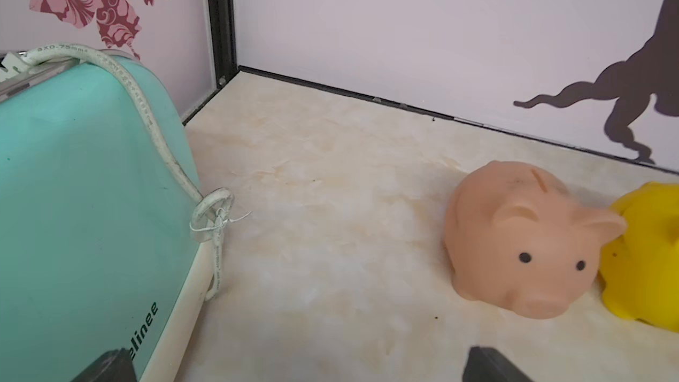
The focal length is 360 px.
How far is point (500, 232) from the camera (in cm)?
25.8
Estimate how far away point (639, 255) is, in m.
0.278
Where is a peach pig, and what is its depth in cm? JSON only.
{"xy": [522, 238], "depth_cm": 25.0}
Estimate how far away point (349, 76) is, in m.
0.584
